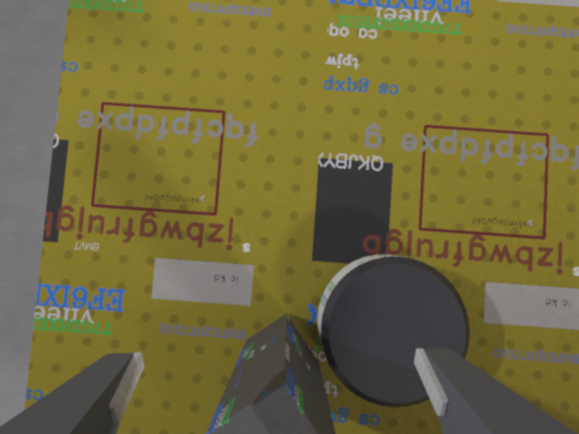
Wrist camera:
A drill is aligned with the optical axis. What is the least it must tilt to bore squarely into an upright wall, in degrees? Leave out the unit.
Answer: 87
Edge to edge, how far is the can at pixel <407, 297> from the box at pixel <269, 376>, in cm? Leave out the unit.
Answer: 0.7
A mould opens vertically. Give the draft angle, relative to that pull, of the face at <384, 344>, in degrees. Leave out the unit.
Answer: 90
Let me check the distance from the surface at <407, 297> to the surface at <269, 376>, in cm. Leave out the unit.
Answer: 10.4
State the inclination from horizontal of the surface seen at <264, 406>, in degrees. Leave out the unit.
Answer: 0
